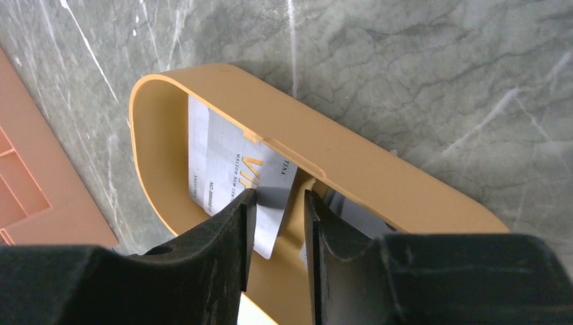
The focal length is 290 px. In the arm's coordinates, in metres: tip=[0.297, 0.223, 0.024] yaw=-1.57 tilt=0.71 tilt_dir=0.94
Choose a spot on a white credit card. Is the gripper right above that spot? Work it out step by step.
White credit card: at (243, 165)
Where the gripper would land: (280, 197)
Error right in the picture ~ -0.017 m
Error up in the picture ~ 0.017 m
Picture right, in the arm's axes = (cos(yaw), sin(yaw)) = (cos(-1.57), sin(-1.57)) = (0.001, -1.000)
Picture up, in the arm's axes = (-sin(yaw), cos(yaw)) = (1.000, 0.001)
Move = error right * picture right + error up * picture up = -0.017 * (0.001, -1.000) + 0.017 * (1.000, 0.001) = (0.017, 0.017) m
Target = tip + move = (0.297, 0.223) + (0.017, 0.017) = (0.314, 0.240) m
Distance to move = sqrt(0.017**2 + 0.017**2) = 0.024 m
Lined up (within 0.02 m)? 0.024 >= 0.02, so no
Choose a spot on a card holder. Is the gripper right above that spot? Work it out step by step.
Card holder: at (342, 162)
Where the gripper would land: (280, 197)
Error right in the picture ~ 0.039 m
Error up in the picture ~ 0.039 m
Picture right, in the arm's axes = (cos(yaw), sin(yaw)) = (cos(-1.57), sin(-1.57)) = (0.001, -1.000)
Picture up, in the arm's axes = (-sin(yaw), cos(yaw)) = (1.000, 0.001)
Move = error right * picture right + error up * picture up = 0.039 * (0.001, -1.000) + 0.039 * (1.000, 0.001) = (0.039, -0.039) m
Target = tip + move = (0.297, 0.223) + (0.039, -0.039) = (0.336, 0.184) m
Distance to move = sqrt(0.039**2 + (-0.039)**2) = 0.055 m
Lined up (within 0.02 m)? 0.055 >= 0.02, so no
